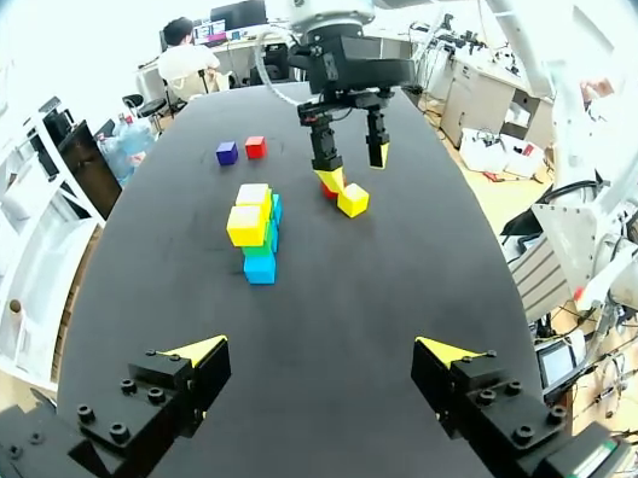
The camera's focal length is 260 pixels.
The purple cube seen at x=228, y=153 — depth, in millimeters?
Somewhere near 422 mm.
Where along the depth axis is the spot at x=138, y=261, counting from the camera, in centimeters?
I'd estimate 31.3 cm.
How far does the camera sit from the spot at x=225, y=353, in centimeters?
About 10.3 cm from the camera.
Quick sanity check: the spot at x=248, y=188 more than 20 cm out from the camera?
Yes.
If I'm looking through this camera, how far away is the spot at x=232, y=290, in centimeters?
Approximately 29.0 cm.
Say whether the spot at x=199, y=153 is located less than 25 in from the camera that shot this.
Yes.
